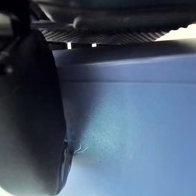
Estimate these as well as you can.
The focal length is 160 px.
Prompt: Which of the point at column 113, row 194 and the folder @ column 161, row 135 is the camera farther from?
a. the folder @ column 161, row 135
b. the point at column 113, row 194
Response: b

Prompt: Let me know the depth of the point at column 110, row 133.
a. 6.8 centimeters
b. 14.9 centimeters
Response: a

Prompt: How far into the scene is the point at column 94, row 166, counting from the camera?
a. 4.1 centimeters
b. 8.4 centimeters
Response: b

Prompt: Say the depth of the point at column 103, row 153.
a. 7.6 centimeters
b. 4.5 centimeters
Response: a

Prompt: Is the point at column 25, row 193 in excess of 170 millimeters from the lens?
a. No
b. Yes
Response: a

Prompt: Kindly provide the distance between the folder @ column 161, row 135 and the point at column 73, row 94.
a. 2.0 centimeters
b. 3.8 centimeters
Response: b

